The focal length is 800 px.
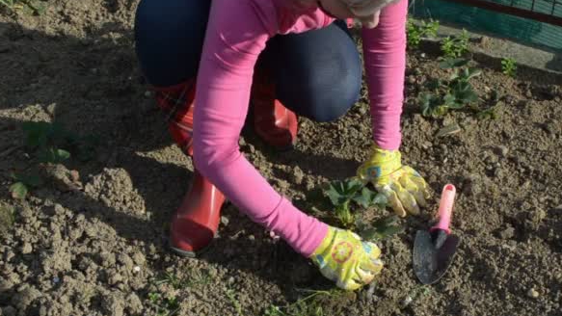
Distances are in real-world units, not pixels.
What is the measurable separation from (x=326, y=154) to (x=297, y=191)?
0.22m

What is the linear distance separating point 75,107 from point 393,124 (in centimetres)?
113

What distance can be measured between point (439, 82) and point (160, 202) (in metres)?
1.07

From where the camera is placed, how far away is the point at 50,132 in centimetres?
257

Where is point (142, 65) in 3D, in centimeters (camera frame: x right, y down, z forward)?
(-44, -29, 252)

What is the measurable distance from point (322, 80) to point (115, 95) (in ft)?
2.71

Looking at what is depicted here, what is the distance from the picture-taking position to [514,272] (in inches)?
88.1

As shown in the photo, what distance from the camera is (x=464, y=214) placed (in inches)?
96.4

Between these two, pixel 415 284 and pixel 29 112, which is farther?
pixel 29 112

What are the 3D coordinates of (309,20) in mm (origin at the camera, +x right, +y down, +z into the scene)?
(78, -372, 2163)

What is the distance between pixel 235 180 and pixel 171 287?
0.42 metres

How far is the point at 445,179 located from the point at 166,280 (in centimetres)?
95

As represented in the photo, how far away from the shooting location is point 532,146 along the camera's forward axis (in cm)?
268

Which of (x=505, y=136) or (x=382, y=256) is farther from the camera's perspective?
(x=505, y=136)

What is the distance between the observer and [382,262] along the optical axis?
225cm

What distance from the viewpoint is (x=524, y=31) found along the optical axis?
3.30 meters

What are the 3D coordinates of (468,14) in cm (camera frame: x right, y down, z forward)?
(78, -59, 332)

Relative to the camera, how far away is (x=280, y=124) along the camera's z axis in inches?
106

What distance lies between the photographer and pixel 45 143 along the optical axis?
2.55 metres

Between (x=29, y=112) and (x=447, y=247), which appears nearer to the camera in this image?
(x=447, y=247)

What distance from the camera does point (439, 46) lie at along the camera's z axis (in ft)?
10.0
